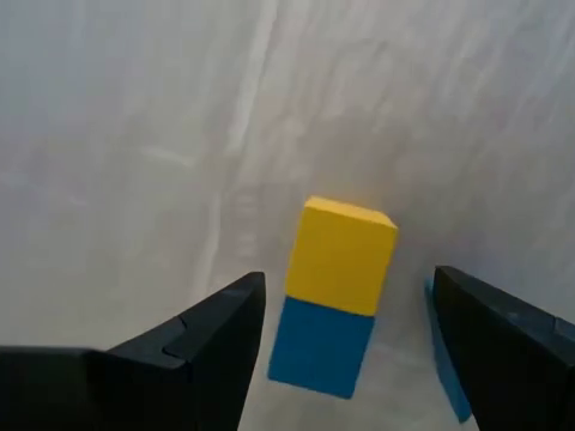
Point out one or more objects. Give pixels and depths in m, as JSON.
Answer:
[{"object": "smooth yellow cube", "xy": [342, 254], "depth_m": 0.112}]

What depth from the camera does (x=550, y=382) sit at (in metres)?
0.059

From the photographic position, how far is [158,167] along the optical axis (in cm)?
14.8

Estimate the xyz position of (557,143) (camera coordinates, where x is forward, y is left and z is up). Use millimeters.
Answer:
(129, -93, 25)

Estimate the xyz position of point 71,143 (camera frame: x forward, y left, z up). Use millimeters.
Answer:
(150, 83, 28)

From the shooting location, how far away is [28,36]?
14.6 cm

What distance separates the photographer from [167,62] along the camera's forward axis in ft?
0.464

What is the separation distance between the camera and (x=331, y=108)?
13.7 cm

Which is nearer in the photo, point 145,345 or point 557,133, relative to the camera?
point 145,345

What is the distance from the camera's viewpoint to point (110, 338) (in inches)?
6.37

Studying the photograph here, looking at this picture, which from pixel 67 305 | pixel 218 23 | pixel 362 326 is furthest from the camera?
pixel 67 305

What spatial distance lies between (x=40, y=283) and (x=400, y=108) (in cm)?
15.8

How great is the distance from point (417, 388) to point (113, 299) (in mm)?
127

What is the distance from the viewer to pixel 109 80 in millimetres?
145

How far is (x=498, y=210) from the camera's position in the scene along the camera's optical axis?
0.444ft

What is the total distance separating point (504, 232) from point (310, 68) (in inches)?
3.57

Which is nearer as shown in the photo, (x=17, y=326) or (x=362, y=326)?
(x=362, y=326)

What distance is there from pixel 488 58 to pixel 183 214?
0.121m
